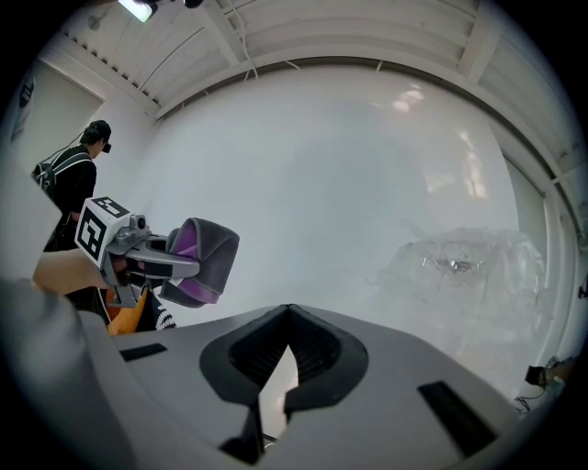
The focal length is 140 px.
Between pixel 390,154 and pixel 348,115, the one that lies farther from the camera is pixel 348,115.
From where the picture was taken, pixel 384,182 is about 468 mm away.
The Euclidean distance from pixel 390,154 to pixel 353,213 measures 334 mm.
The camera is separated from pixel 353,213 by 479 mm.
